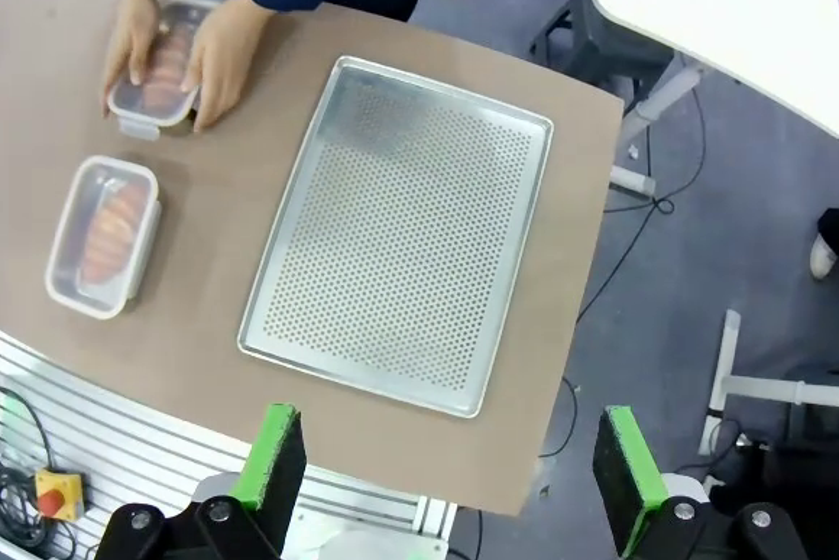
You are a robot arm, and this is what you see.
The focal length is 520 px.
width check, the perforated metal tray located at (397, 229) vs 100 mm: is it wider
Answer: Yes.
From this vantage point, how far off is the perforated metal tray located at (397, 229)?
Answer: Roughly 25.5 in.
